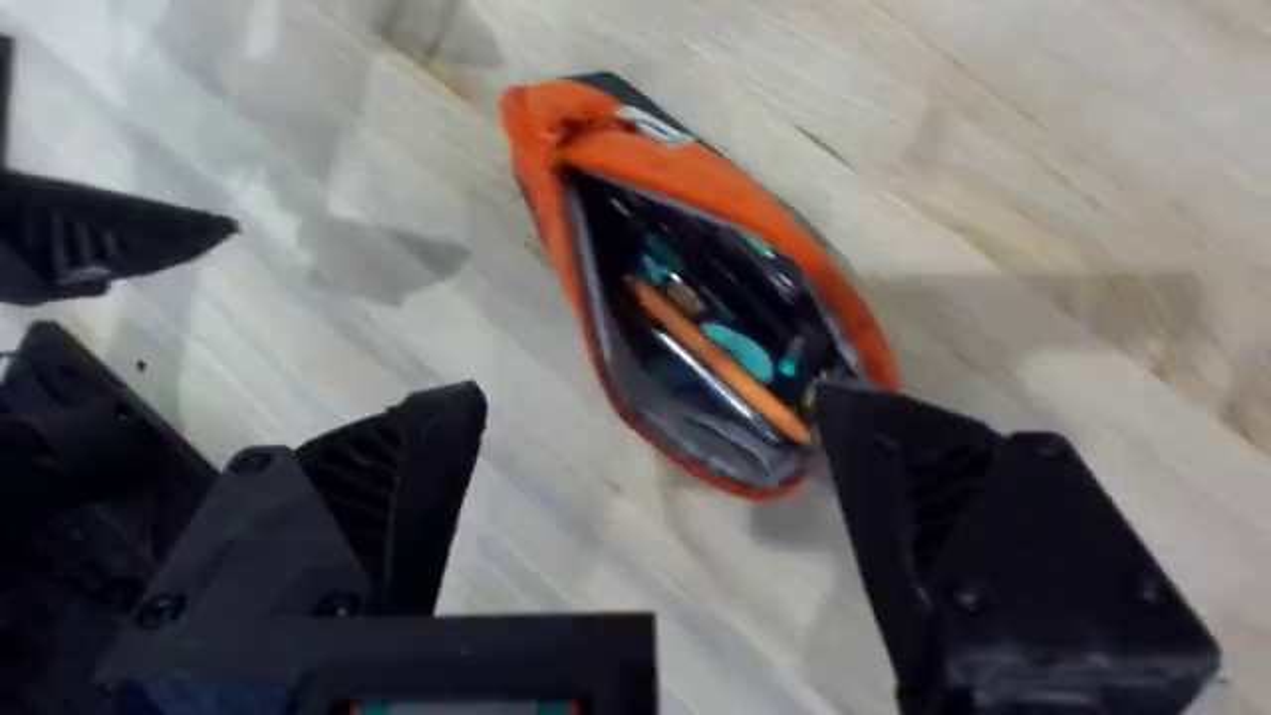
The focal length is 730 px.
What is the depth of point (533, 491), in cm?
41.5
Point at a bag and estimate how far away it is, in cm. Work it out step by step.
Location: (725, 318)
Edges: (500, 104), (809, 419)
Size in pixels = √((809 - 500)² + (419 - 104)²) = 441 px
Actual size ≈ 20.2 cm
Depth = focal length · actual size / size in pixels = 730 · 20.2 / 441 = 33.4 cm
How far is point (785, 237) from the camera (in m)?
0.270
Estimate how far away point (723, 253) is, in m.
0.346
